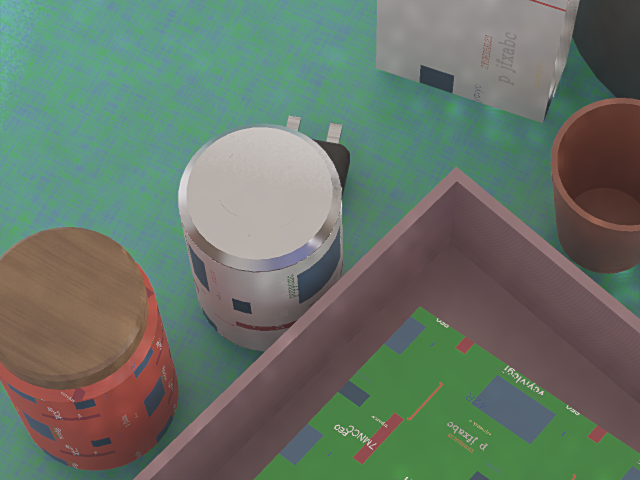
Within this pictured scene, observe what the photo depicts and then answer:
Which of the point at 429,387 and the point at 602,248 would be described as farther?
the point at 602,248

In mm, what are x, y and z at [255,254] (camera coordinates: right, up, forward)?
(-29, -6, 797)

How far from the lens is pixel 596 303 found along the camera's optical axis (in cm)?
82.8

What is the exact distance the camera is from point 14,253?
30.73 inches

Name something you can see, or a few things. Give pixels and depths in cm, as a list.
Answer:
- can (261, 230): 80.2 cm

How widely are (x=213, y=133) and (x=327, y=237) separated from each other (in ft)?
0.536

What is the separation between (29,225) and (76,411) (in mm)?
169

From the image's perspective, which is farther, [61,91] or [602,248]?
[61,91]

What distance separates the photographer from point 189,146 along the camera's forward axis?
0.943 m

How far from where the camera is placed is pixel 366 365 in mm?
821

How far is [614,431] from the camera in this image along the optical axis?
87.2cm

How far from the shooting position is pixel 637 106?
863 millimetres

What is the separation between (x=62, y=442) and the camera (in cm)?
83.0

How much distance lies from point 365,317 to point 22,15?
0.855ft

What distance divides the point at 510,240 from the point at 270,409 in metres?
0.141

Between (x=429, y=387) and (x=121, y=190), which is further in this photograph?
(x=121, y=190)

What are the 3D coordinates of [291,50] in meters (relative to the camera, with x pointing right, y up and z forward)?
(-0.015, 0.102, 0.966)

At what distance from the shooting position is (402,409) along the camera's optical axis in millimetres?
807
